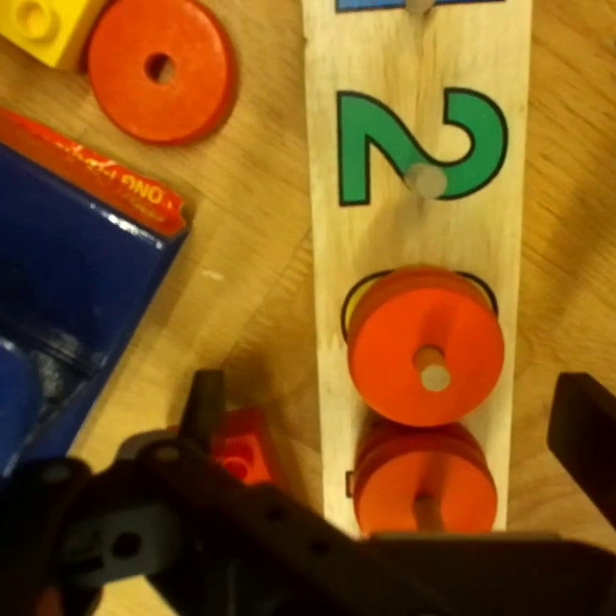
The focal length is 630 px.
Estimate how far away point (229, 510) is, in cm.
9.2
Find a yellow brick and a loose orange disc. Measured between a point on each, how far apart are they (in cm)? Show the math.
Yellow brick: pixel (44, 26), depth ≈ 14.5 cm
Loose orange disc: pixel (194, 72), depth ≈ 15.6 cm
Offset in the image plane ≈ 3.4 cm
Depth offset = 15.6 - 14.5 = 1.1 cm
Total distance = sqrt(offset in the image plane^2 + depth offset^2) = sqrt(3.4^2 + 1.1^2) = 3.6 cm
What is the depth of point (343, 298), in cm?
17.2
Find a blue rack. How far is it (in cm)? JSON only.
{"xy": [6, 197], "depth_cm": 14.4}
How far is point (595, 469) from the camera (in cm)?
14.1
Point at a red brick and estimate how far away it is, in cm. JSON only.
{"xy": [241, 441], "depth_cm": 17.4}
